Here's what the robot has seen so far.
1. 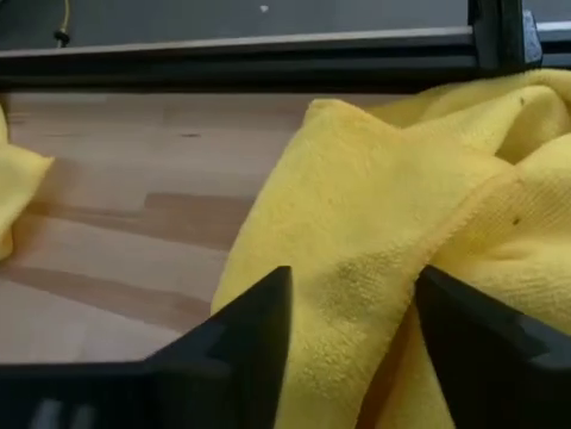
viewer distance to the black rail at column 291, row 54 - 9 inches
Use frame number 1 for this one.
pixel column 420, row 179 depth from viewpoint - 5 inches
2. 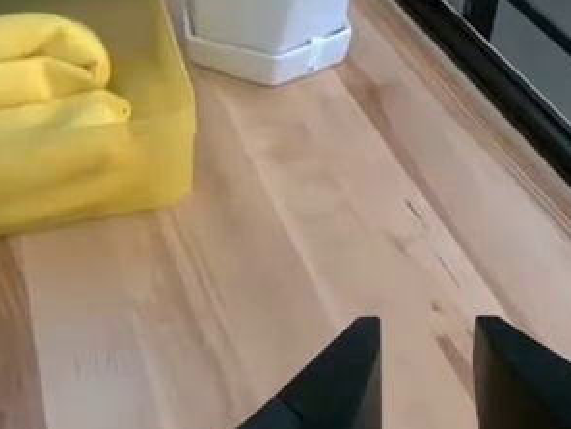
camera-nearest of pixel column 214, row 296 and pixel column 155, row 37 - Pixel column 214, row 296
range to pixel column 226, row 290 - 13 inches
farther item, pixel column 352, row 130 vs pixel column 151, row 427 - Pixel column 352, row 130
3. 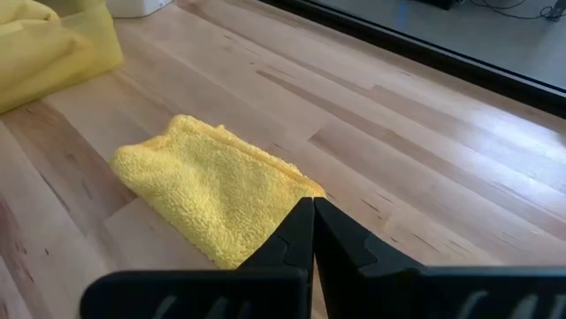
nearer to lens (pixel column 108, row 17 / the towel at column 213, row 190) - The towel at column 213, row 190
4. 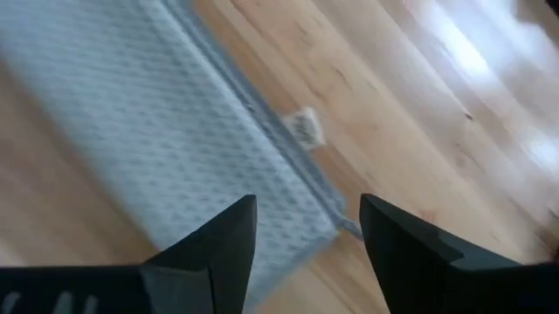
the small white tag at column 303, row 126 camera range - 7 inches
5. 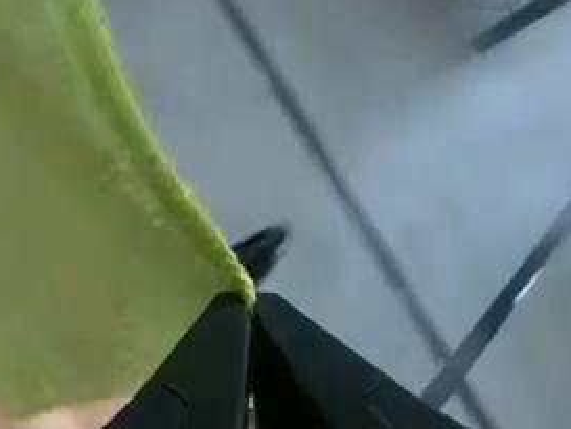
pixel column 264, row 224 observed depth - 69 inches
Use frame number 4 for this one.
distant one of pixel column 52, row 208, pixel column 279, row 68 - Pixel column 279, row 68
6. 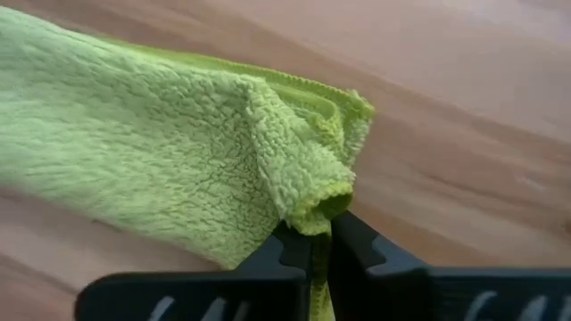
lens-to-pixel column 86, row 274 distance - 5 inches
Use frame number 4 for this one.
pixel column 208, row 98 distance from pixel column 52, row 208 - 4 inches
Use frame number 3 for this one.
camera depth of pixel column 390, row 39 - 14 inches
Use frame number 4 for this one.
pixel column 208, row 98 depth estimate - 7 inches
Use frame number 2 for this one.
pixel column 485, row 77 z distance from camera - 18 inches
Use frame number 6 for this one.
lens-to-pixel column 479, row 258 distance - 4 inches
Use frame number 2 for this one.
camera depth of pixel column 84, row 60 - 16 inches
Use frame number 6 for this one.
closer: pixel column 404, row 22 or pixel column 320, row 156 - Pixel column 320, row 156
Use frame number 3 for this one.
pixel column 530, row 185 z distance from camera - 9 inches
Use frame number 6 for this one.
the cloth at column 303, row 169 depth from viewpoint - 4 inches
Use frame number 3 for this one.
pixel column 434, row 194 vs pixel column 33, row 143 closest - Pixel column 434, row 194
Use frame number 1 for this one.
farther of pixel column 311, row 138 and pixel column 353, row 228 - Pixel column 311, row 138
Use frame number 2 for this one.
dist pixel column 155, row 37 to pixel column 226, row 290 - 8 inches
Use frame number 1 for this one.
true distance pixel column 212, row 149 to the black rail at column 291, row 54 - 3 inches
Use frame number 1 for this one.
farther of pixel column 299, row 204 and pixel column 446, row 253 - Pixel column 299, row 204
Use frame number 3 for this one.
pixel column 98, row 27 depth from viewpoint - 12 inches
